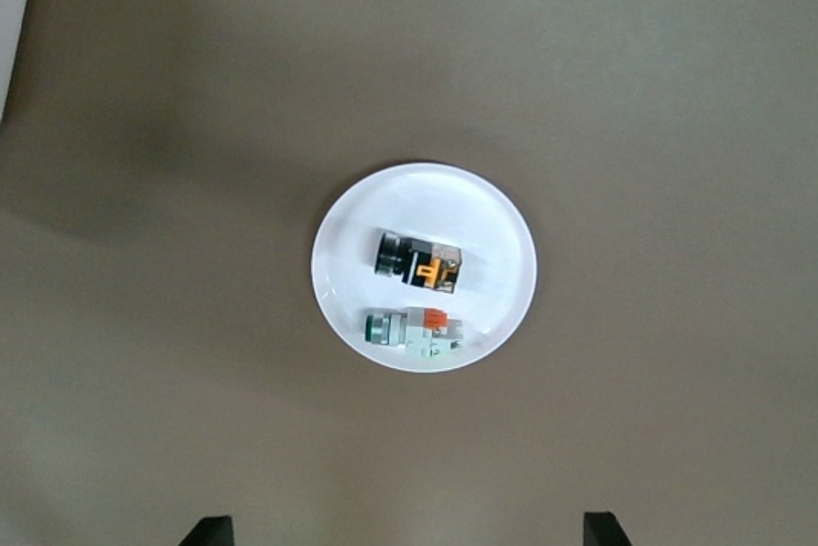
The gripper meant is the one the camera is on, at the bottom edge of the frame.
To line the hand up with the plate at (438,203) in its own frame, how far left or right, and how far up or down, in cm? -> The sideways and vertical offset from the gripper's axis to the plate at (438,203) is 0.7cm to the right and 10.7cm up.
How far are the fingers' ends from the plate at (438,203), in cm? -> Straight-line range from the fingertips to the plate at (438,203): 34.3cm.
